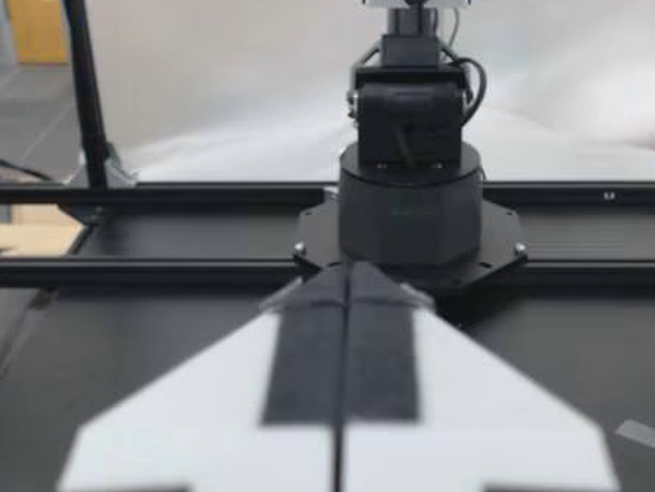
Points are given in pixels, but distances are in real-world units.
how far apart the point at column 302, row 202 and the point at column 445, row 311 about 264 mm
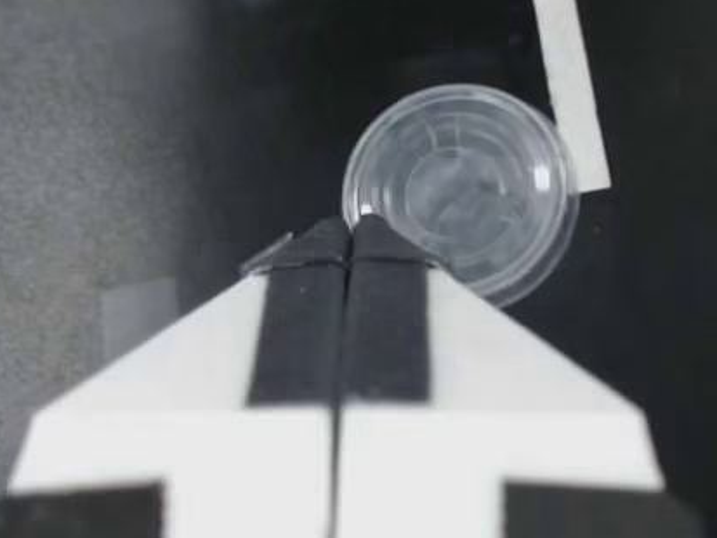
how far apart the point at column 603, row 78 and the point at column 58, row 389 about 143 mm
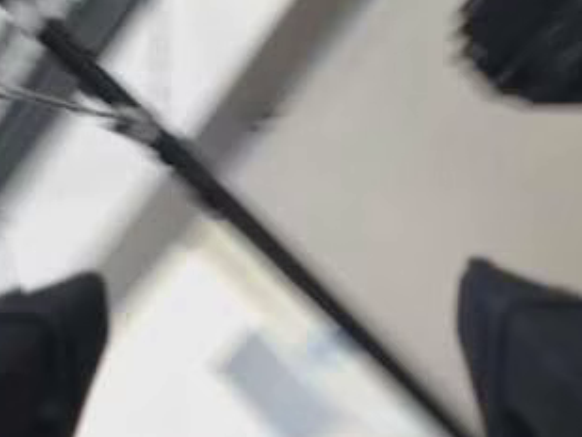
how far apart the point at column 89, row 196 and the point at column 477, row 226 about 518 mm
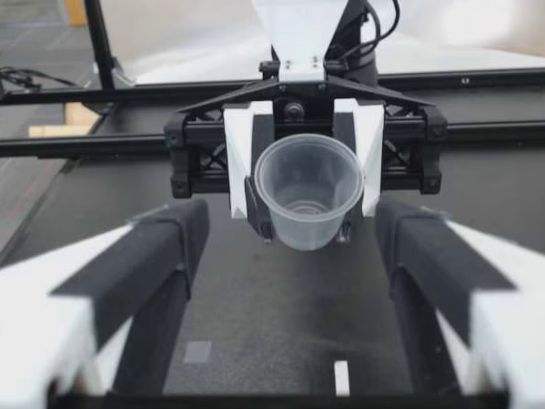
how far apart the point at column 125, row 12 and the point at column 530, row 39 about 622 mm
